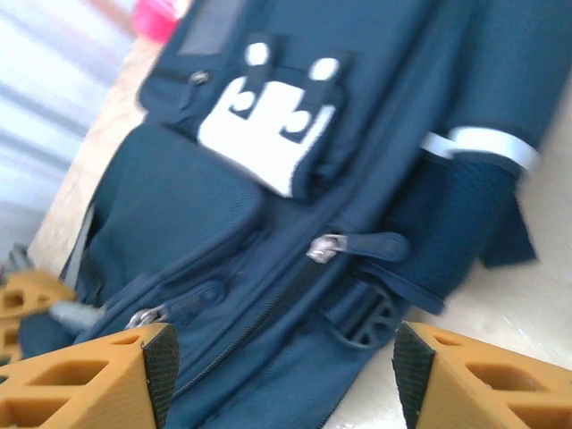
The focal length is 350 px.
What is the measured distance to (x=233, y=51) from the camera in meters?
0.261

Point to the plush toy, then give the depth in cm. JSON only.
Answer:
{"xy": [159, 13], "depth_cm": 47.4}

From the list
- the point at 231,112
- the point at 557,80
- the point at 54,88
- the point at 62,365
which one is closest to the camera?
the point at 62,365

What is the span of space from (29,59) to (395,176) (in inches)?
27.20

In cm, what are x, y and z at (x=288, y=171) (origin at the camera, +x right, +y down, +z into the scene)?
(0.0, -2.2, 18.5)

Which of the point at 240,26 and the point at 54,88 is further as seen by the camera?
the point at 54,88

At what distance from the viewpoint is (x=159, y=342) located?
0.081 m

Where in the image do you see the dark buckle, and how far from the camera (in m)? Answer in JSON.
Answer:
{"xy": [366, 322], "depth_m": 0.168}

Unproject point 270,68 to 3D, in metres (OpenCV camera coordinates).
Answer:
(-0.011, -0.092, 0.221)

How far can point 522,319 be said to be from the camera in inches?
7.11

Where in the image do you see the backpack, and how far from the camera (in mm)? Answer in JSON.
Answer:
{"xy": [268, 214], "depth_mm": 195}

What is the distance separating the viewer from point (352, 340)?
0.551ft

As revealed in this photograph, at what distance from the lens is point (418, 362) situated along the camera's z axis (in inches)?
3.08

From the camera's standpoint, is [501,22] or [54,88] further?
[54,88]

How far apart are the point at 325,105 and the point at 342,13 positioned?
0.066 metres

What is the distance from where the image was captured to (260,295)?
6.78 inches

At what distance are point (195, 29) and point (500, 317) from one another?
0.326m

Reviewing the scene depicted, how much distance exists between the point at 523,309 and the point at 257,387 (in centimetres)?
14.4

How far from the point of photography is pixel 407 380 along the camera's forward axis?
0.085 metres

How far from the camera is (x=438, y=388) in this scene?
0.225 feet
